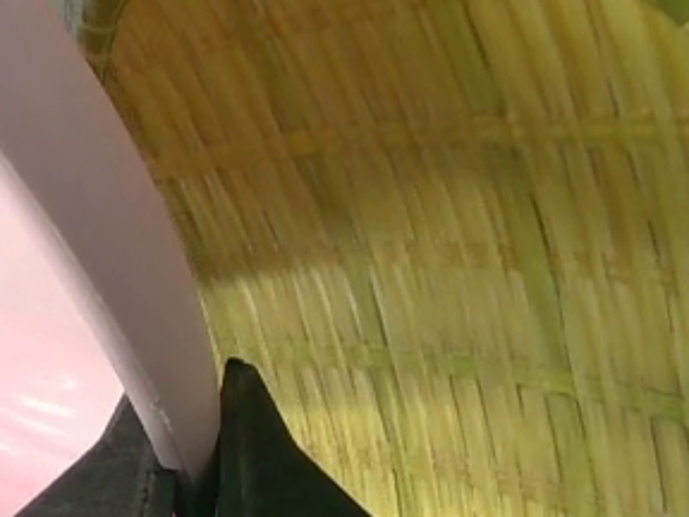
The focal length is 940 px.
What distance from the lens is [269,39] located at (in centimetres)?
18.8

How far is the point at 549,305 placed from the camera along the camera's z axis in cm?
18.7

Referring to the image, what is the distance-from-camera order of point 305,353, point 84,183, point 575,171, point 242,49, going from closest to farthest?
1. point 84,183
2. point 575,171
3. point 242,49
4. point 305,353

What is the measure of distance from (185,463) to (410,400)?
0.423ft

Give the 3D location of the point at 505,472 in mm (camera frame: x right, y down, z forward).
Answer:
(35, 47, 214)

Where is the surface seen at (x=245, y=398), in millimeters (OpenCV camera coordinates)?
(-13, 18, 121)

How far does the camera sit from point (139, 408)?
9.4cm

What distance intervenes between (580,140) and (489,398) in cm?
6.9

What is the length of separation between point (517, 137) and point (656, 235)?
1.11 inches

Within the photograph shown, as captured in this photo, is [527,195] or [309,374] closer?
[527,195]

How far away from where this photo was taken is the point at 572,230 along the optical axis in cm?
17.4

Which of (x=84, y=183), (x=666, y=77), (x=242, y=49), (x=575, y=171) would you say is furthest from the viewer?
(x=242, y=49)

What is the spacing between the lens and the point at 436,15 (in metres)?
0.16

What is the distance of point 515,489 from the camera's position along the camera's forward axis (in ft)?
0.70

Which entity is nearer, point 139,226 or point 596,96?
point 139,226

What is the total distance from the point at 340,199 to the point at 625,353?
0.214 ft

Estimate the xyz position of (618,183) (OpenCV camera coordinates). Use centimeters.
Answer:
(4.4, -1.2, 16.1)

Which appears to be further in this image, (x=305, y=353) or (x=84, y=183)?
(x=305, y=353)

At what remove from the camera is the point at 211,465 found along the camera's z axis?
4.12 inches

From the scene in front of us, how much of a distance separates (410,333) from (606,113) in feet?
0.25

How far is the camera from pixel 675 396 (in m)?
0.18

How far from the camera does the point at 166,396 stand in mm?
95
